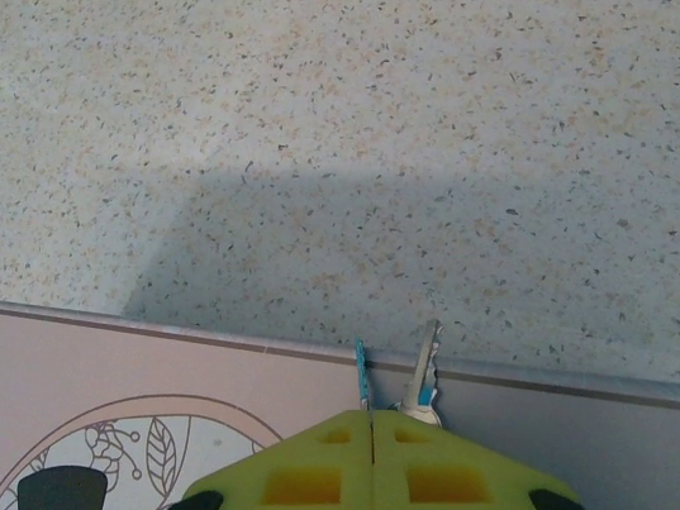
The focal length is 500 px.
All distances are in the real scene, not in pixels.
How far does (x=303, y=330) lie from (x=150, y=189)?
116 mm

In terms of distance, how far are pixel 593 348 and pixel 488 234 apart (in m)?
0.055

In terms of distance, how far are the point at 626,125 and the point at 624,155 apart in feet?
0.040

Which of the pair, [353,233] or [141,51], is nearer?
[353,233]

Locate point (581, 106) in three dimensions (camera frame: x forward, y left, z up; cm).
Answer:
(19.0, -9.6, 5.9)

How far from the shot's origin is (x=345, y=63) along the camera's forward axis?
0.235 meters

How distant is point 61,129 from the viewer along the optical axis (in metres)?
0.294

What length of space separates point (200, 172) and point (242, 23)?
0.087 metres

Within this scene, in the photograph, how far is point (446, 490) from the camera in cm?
7.3

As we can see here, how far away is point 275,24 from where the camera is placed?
10.15 inches

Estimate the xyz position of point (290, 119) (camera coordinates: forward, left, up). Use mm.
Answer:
(238, 23, 65)

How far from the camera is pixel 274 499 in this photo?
2.76 inches

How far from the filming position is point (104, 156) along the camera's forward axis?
0.903 feet

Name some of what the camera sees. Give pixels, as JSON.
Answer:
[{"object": "key", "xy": [427, 368]}]

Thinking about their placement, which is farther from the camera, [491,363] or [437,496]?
[491,363]

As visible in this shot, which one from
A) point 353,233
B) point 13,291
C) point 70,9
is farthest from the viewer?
point 70,9

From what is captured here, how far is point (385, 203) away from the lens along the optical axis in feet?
0.685

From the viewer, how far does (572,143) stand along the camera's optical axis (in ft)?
0.614
